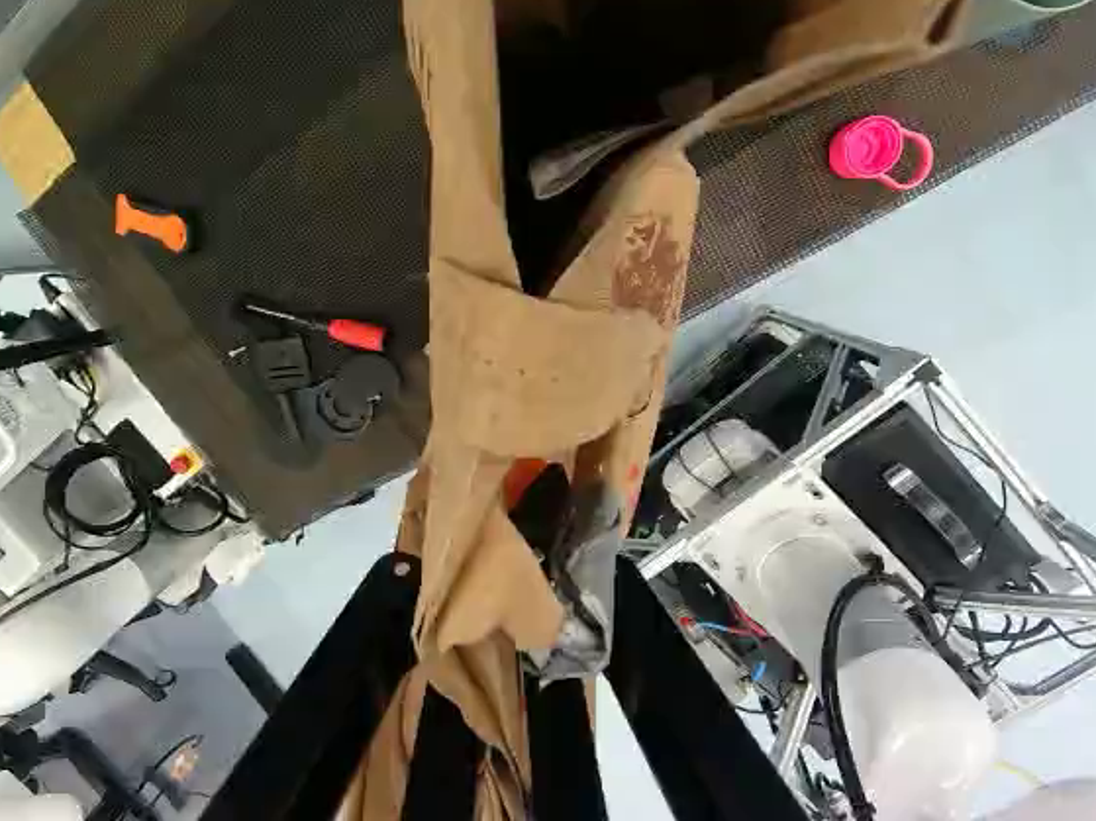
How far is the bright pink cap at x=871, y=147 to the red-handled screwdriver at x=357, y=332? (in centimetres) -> Approximately 51.1 centimetres.
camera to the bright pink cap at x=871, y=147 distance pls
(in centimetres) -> Approximately 39.9 centimetres.
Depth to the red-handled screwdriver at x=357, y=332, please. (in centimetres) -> Approximately 50.5 centimetres.
